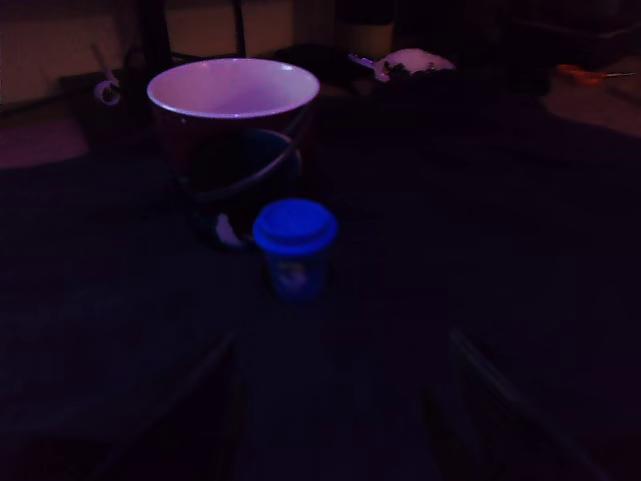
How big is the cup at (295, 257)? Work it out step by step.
True span ≈ 4.7 cm
Opposite edges: (295, 198), (295, 301)
Span in pixels = 301 − 198 = 103 px
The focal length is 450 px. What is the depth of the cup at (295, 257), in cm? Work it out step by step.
Distance = focal length × true span / span in pixels = 450 × 4.7 / 103 = 20.5 cm
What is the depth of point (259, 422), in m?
0.161
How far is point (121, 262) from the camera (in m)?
0.229
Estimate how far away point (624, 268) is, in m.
0.229
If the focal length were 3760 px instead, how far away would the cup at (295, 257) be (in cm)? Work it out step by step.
Distance = focal length × true span / span in pixels = 3760 × 4.7 / 103 = 171.6 cm
